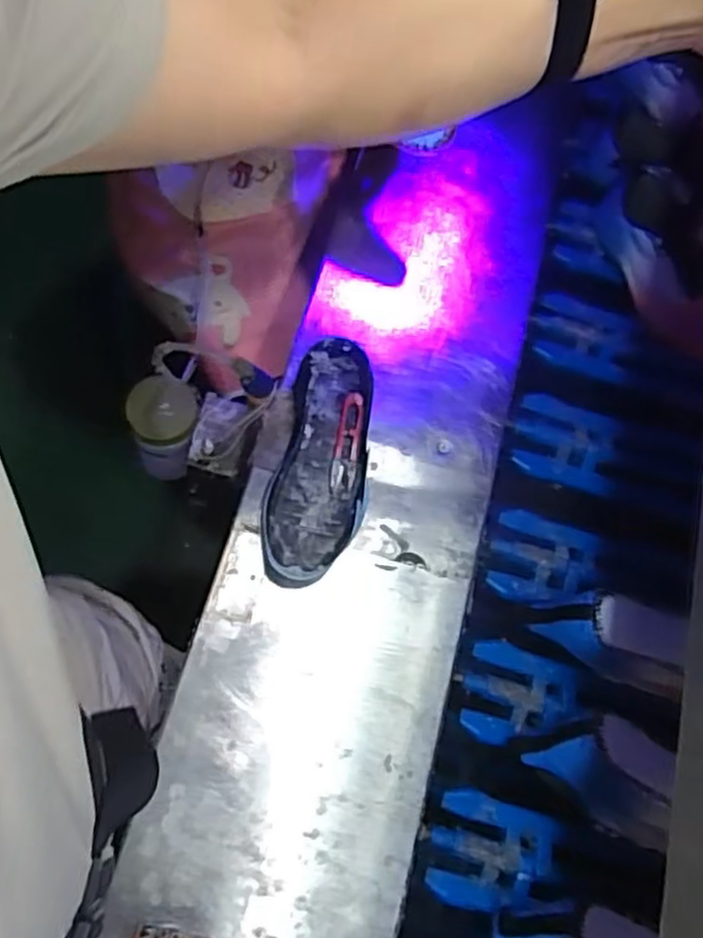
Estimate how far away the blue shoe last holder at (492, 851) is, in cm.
67.5
